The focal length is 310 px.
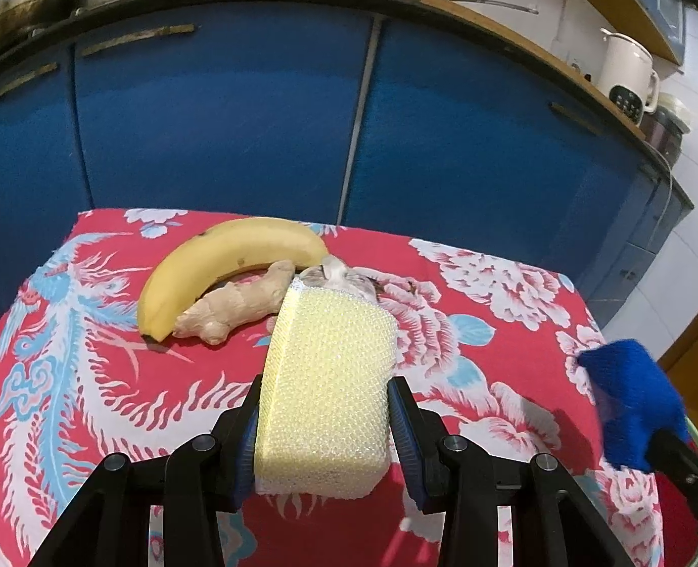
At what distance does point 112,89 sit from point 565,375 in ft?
1.838

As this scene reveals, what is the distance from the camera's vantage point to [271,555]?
0.093 m

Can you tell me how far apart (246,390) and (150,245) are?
165mm

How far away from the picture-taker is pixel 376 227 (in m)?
0.482

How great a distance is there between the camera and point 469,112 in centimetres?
36.9

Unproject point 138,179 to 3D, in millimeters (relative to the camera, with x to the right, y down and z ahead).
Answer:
(-281, -147, 336)

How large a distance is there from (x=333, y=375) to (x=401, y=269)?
0.164m

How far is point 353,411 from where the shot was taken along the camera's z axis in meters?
0.101

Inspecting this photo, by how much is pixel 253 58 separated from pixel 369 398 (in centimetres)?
36.6

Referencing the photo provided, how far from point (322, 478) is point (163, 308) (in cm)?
12.6

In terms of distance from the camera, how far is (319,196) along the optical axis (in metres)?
0.426

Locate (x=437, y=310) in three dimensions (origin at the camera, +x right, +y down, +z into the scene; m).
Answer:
(0.067, 0.019, 0.228)

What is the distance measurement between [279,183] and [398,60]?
0.744 feet

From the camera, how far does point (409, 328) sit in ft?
0.682

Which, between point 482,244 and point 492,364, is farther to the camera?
point 482,244

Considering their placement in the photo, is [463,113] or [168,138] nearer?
[168,138]

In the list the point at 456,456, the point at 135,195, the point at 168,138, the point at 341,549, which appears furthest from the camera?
the point at 135,195

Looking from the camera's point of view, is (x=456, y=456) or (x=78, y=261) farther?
(x=78, y=261)

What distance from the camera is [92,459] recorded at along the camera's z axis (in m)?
0.099

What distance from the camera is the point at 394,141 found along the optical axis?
388 mm

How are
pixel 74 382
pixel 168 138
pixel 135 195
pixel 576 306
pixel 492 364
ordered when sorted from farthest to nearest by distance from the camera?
pixel 135 195 > pixel 168 138 > pixel 576 306 > pixel 492 364 > pixel 74 382

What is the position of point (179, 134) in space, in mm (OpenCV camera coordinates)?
(-207, -191, 316)

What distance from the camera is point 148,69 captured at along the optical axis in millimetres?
246
